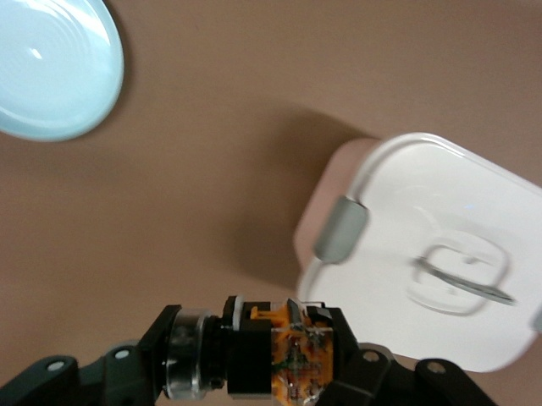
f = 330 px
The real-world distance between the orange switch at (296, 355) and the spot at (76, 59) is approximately 15.2 in.
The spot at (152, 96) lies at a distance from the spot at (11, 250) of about 10.7 in.
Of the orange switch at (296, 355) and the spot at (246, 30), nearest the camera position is the orange switch at (296, 355).
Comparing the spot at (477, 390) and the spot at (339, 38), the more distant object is the spot at (339, 38).
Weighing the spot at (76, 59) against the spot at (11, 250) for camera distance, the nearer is the spot at (76, 59).
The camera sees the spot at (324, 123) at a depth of 17.0 in.
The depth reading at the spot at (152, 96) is 15.2 in.
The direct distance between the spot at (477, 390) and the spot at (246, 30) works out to 15.6 in.
